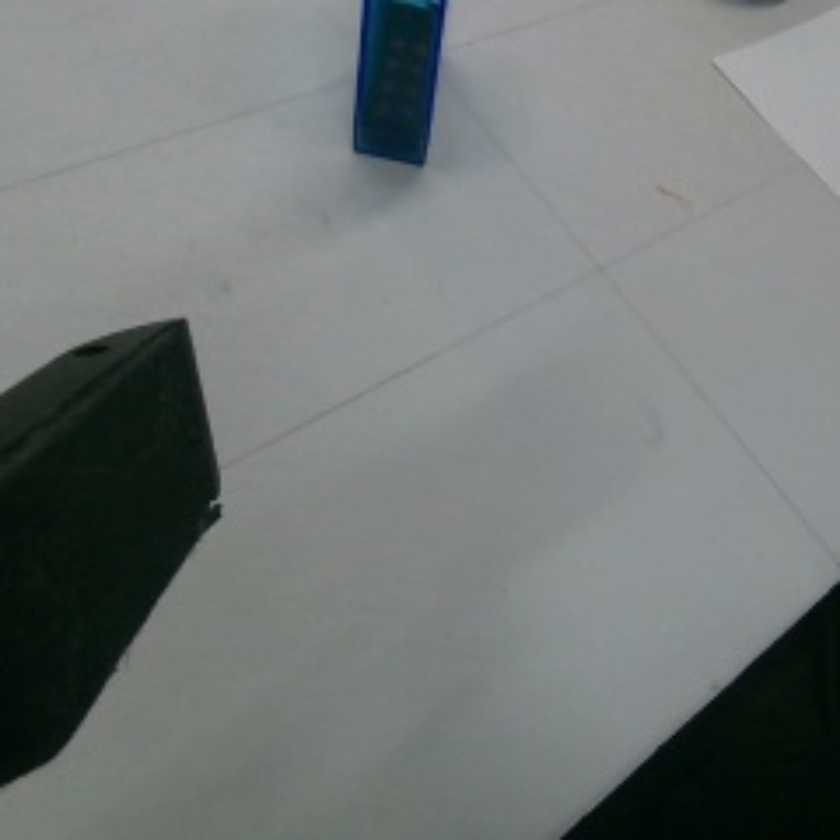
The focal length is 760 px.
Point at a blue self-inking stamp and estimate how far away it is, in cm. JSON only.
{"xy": [393, 54], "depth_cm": 19.0}
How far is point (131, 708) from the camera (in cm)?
14.2
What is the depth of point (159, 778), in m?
0.14
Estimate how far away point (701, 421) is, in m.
0.20
